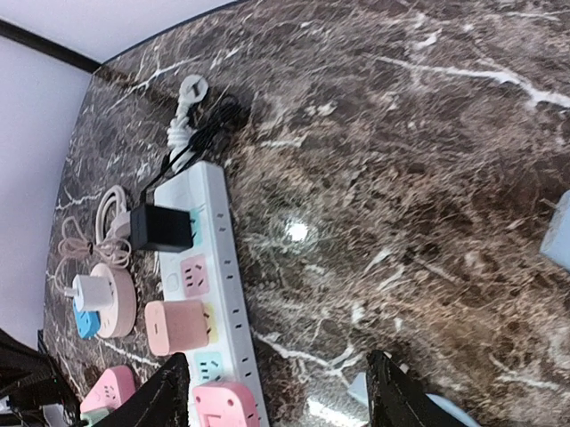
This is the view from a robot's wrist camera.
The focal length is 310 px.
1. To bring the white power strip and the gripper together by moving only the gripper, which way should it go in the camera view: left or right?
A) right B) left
B
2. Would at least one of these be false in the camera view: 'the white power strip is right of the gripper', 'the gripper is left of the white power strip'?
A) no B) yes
B
